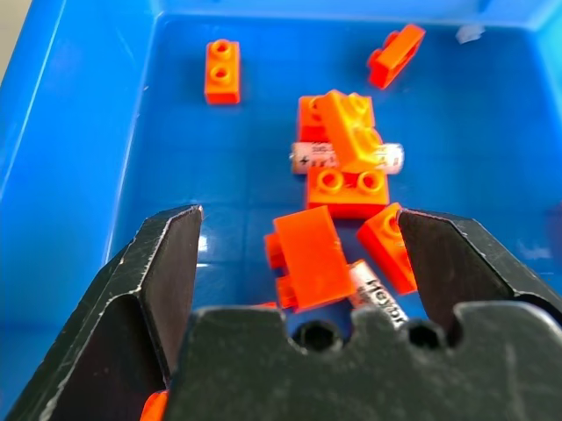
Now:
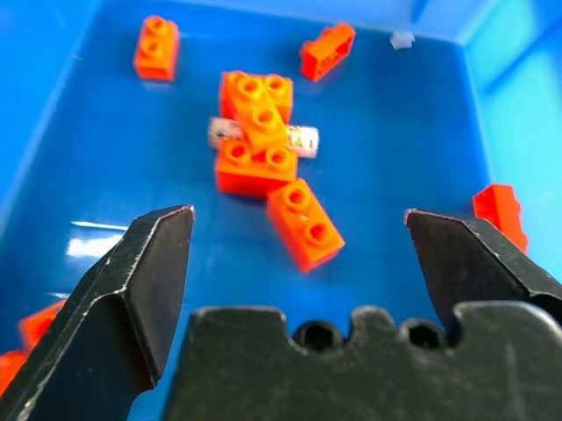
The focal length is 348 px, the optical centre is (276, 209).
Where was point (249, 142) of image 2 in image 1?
[339, 168]
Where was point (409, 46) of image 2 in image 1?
[478, 38]
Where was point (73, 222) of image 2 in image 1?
hidden
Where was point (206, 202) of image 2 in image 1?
hidden
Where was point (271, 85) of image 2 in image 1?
[354, 105]
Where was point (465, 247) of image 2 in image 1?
on the gripper
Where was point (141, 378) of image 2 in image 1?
on the gripper
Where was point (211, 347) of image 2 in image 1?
on the gripper
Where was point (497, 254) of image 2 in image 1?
on the gripper
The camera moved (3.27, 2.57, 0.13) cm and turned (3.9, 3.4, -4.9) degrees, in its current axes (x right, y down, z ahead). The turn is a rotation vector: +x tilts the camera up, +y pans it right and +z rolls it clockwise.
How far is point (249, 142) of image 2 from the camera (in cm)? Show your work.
Same point in image 1: (339, 168)
Lens distortion: small
Without the rotation = (339, 168) rotated by (-3.9, -3.4, 4.9) degrees = (320, 197)
Disparity in x = 320 - 249 = 71 px
Pixels from centre = 320 - 276 = 44 px
Depth = (focal length * move right - pixels from centre * move ahead) / disparity = (348 * 3.27 - 44 * 0.13) / 71 = (1137.96 - 5.72) / 71 = 1132.24 / 71 = 15.9 cm
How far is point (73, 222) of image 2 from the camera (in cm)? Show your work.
Same point in image 1: hidden, so can't triangulate
Estimated depth ≈ 16.3 cm
